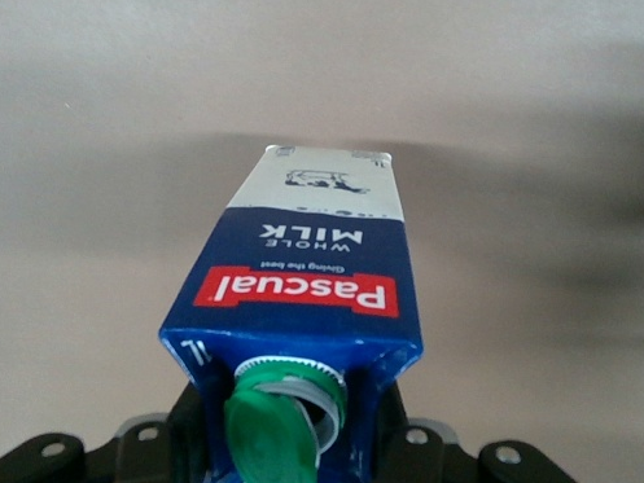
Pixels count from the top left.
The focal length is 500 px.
Tell me if the surface at (385, 57) is nearer to the camera than 20 cm. -> no
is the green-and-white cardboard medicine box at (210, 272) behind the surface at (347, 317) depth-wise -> green-and-white cardboard medicine box not visible
Give the pixel coordinates of a carton. -> (302, 254)
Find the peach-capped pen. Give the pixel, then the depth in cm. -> not found
